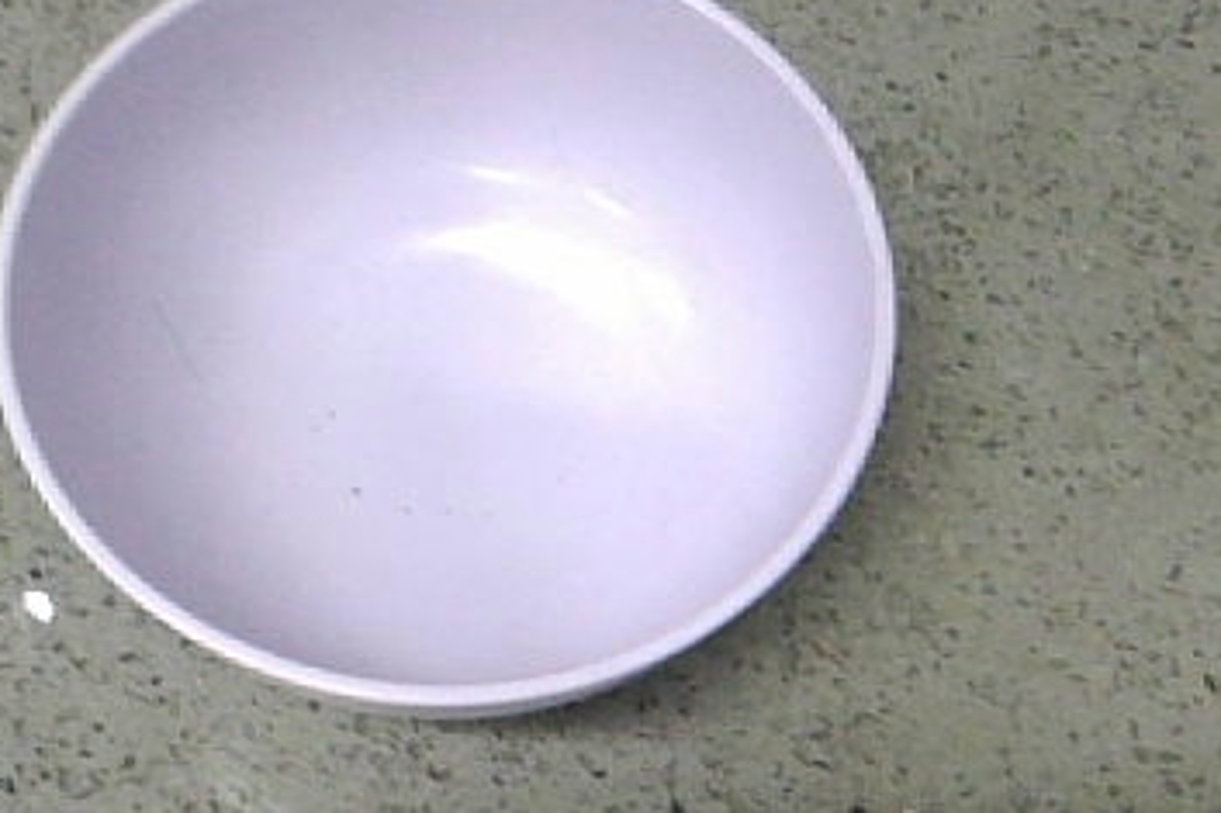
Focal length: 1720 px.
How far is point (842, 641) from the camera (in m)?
0.296
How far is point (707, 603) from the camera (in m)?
0.239
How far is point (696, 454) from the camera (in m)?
0.285
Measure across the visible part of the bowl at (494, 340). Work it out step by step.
Physical span ≈ 13.2 cm
Endpoints: (49, 118), (834, 511)
Apparent span = √((834 − 49)² + (511 − 118)²) = 878 px
